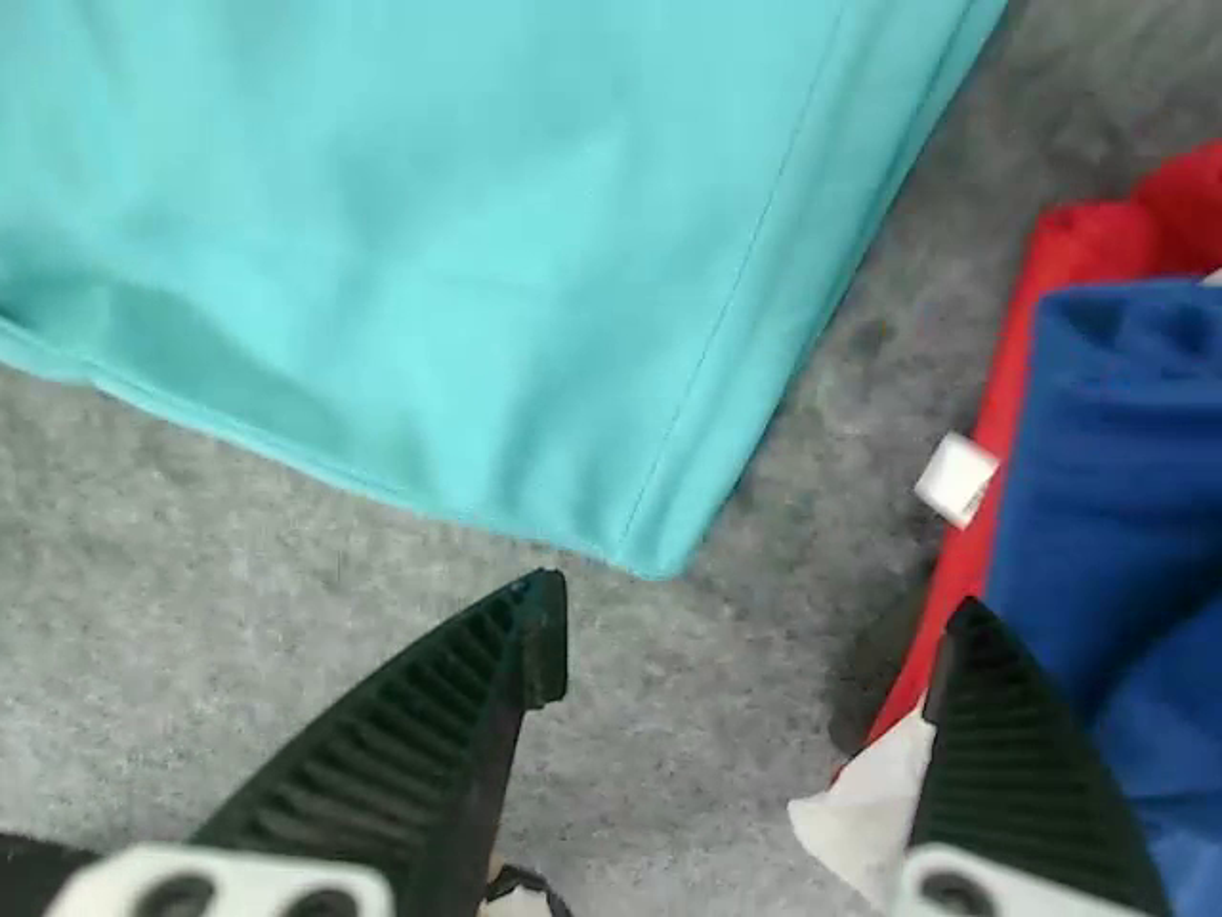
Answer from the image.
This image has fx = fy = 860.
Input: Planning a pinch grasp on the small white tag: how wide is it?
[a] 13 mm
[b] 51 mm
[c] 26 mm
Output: a
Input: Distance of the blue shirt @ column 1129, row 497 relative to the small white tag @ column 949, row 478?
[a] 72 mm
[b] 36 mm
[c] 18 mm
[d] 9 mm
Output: a
